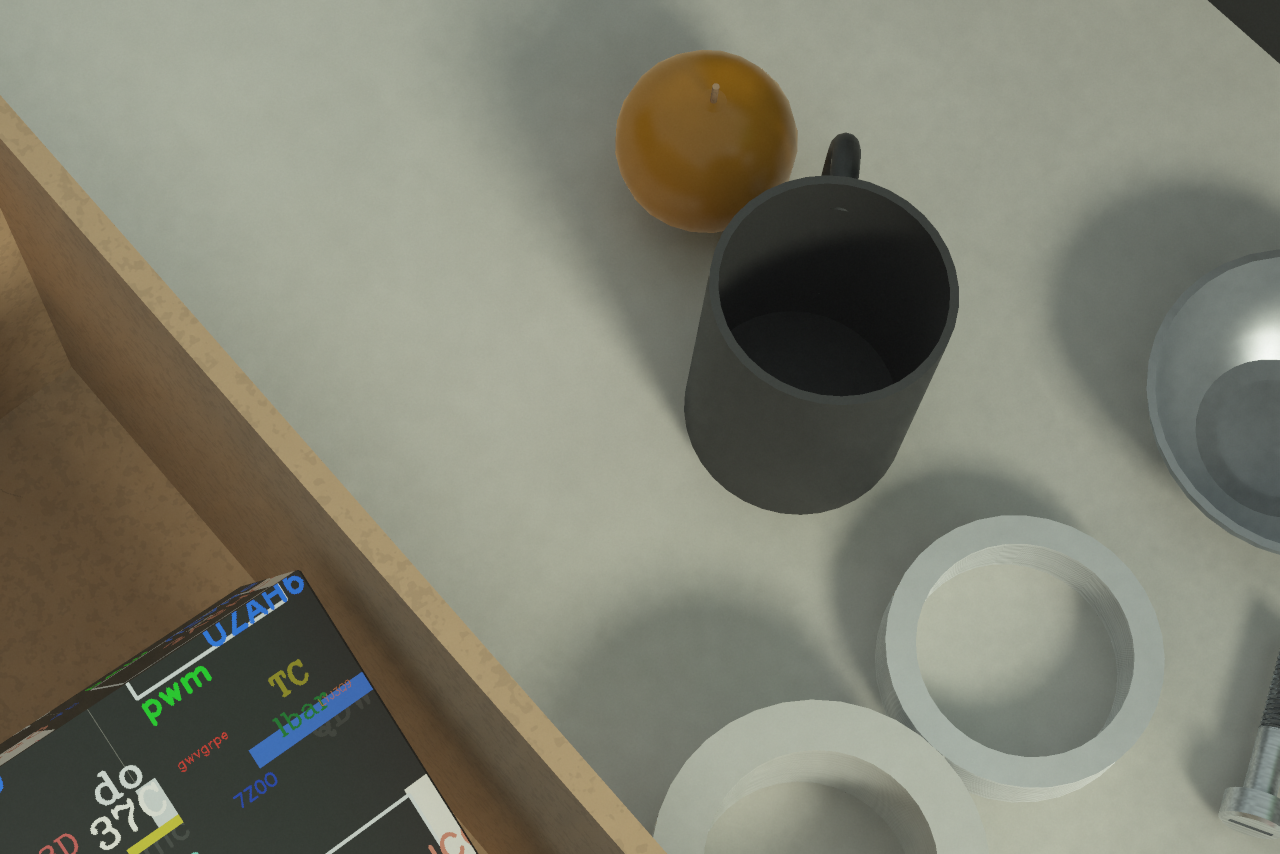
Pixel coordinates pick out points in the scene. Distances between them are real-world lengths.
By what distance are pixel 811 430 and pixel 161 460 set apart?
227 mm

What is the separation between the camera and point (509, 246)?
0.868m

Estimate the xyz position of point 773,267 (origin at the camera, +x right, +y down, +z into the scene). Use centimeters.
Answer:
(4.7, -5.6, 82.0)

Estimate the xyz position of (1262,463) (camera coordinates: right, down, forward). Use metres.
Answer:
(0.228, 0.013, 0.850)

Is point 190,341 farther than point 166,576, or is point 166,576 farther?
point 166,576

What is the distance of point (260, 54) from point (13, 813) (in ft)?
1.283

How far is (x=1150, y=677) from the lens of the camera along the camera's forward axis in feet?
2.615

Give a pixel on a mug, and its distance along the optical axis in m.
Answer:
(822, 327), 0.859 m

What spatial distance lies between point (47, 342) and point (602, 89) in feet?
0.765

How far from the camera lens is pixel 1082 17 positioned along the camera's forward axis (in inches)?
36.14

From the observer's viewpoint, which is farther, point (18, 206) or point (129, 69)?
point (129, 69)

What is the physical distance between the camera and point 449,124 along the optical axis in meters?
0.885

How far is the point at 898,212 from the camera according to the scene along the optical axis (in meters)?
0.766

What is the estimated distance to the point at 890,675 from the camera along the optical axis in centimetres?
79.2

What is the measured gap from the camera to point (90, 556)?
813 mm

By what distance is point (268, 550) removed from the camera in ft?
2.403

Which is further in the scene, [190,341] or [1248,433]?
[1248,433]

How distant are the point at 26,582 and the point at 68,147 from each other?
0.564 feet
